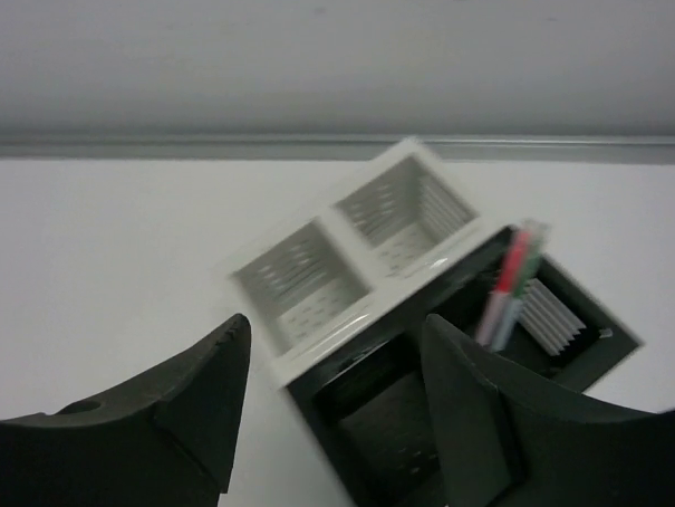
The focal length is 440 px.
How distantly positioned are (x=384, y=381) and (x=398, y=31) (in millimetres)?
335

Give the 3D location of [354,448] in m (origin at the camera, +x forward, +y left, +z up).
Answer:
(0.343, -0.013, -0.153)

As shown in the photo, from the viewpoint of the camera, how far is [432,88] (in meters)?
0.486

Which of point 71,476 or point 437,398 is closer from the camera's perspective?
point 71,476

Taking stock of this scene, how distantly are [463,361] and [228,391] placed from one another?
62 millimetres

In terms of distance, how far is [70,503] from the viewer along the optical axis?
55 mm

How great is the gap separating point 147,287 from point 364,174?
28.6 cm

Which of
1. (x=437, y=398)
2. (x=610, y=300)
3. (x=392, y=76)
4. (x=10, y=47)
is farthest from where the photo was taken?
(x=10, y=47)

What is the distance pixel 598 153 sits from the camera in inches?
18.45

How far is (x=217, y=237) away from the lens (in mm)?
493

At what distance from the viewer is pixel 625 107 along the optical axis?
0.459 meters

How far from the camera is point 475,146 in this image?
49.8 centimetres

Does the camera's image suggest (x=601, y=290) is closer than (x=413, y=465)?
No

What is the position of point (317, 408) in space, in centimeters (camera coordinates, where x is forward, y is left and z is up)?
(26.9, 1.2, -9.5)

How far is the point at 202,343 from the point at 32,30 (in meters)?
0.590

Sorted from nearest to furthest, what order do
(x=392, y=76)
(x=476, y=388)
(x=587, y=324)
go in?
(x=476, y=388)
(x=587, y=324)
(x=392, y=76)

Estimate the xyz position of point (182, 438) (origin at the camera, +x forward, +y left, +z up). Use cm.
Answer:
(8.4, 3.0, -3.6)

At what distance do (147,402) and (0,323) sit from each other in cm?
54.4

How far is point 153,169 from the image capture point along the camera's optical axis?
0.560 metres

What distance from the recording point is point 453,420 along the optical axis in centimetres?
10.8

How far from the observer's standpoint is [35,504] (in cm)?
4.9

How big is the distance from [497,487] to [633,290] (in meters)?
0.385

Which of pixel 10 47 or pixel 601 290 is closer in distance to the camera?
pixel 601 290
